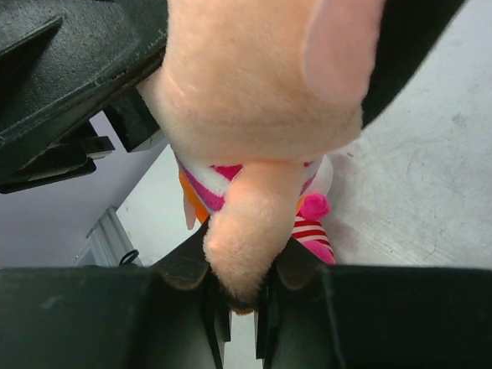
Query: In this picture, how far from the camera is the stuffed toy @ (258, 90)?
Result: 0.070 m
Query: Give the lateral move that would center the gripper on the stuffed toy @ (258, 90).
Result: 0.006 m to the right
